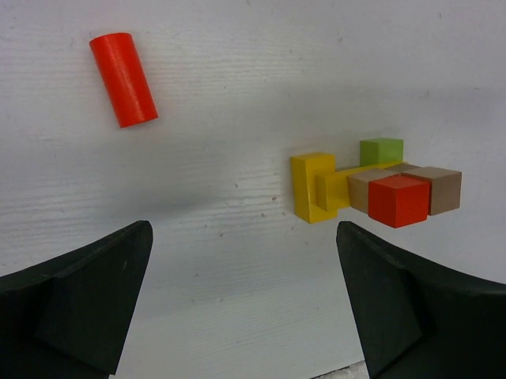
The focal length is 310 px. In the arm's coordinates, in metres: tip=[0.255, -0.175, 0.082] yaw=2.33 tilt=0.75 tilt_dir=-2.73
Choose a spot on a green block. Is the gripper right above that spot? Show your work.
Green block: at (382, 150)
Going straight down, the gripper lands at: (208, 207)
Offset right in the picture ≈ 0.136 m
Offset up in the picture ≈ 0.045 m
Picture right, in the arm's axes = (cos(yaw), sin(yaw)) = (cos(2.33), sin(2.33)) = (-0.688, 0.725)
Picture up, in the arm's axes = (-sin(yaw), cos(yaw)) = (-0.725, -0.688)
Move = offset right · picture right + offset up · picture up = 0.136 · (-0.688, 0.725) + 0.045 · (-0.725, -0.688) = (-0.126, 0.068) m
Target = tip + move = (0.255, -0.175) + (-0.126, 0.068) = (0.129, -0.107) m
Distance to move = √((-0.126)² + 0.068²) = 0.143 m
Lined up (within 0.02 m)? 0.143 ≥ 0.02, so no
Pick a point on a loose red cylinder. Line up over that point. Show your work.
Loose red cylinder: at (123, 78)
Going straight down, the gripper lands at: (208, 207)
Offset right in the picture ≈ -0.053 m
Offset up in the picture ≈ 0.085 m
Picture right, in the arm's axes = (cos(yaw), sin(yaw)) = (cos(2.33), sin(2.33)) = (-0.688, 0.725)
Picture up, in the arm's axes = (-sin(yaw), cos(yaw)) = (-0.725, -0.688)
Move = offset right · picture right + offset up · picture up = -0.053 · (-0.688, 0.725) + 0.085 · (-0.725, -0.688) = (-0.025, -0.097) m
Target = tip + move = (0.255, -0.175) + (-0.025, -0.097) = (0.230, -0.272) m
Distance to move = √((-0.025)² + (-0.097)²) = 0.100 m
Lined up before the move (within 0.02 m)? 0.100 ≥ 0.02, so no
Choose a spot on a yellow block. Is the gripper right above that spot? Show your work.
Yellow block: at (312, 185)
Going straight down, the gripper lands at: (208, 207)
Offset right in the picture ≈ 0.073 m
Offset up in the picture ≈ 0.017 m
Picture right, in the arm's axes = (cos(yaw), sin(yaw)) = (cos(2.33), sin(2.33)) = (-0.688, 0.725)
Picture up, in the arm's axes = (-sin(yaw), cos(yaw)) = (-0.725, -0.688)
Move = offset right · picture right + offset up · picture up = 0.073 · (-0.688, 0.725) + 0.017 · (-0.725, -0.688) = (-0.063, 0.041) m
Target = tip + move = (0.255, -0.175) + (-0.063, 0.041) = (0.192, -0.134) m
Distance to move = √((-0.063)² + 0.041²) = 0.075 m
Lined up (within 0.02 m)? 0.075 ≥ 0.02, so no
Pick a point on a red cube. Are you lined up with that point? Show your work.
Red cube: at (399, 200)
Going straight down, the gripper lands at: (208, 207)
Offset right in the picture ≈ 0.100 m
Offset up in the picture ≈ 0.015 m
Picture right, in the arm's axes = (cos(yaw), sin(yaw)) = (cos(2.33), sin(2.33)) = (-0.688, 0.725)
Picture up, in the arm's axes = (-sin(yaw), cos(yaw)) = (-0.725, -0.688)
Move = offset right · picture right + offset up · picture up = 0.100 · (-0.688, 0.725) + 0.015 · (-0.725, -0.688) = (-0.080, 0.062) m
Target = tip + move = (0.255, -0.175) + (-0.080, 0.062) = (0.175, -0.113) m
Distance to move = √((-0.080)² + 0.062²) = 0.101 m
Lined up (within 0.02 m)? 0.101 ≥ 0.02, so no
